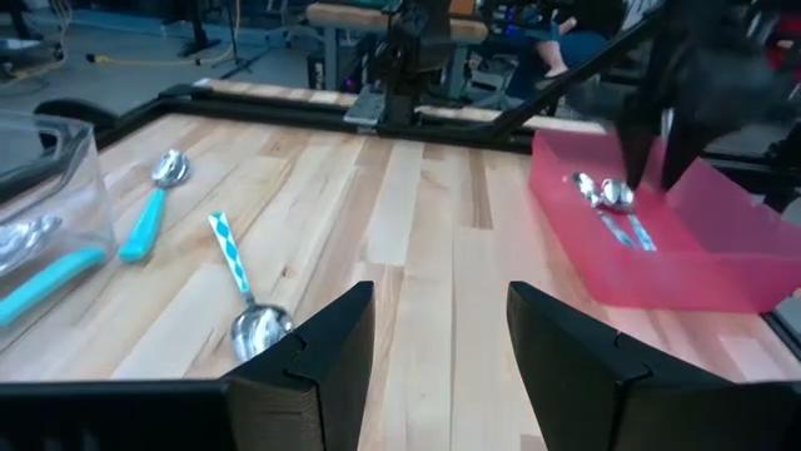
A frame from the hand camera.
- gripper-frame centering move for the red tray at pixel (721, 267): 245 mm to the right, 84 mm down
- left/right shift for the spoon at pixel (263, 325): 110 mm to the left
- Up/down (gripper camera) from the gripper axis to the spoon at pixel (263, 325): down
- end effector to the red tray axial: 198 mm
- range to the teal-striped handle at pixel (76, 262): 316 mm
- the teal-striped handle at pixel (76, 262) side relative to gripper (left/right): left
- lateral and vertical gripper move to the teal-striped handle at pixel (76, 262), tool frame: 270 mm to the left, 77 mm down
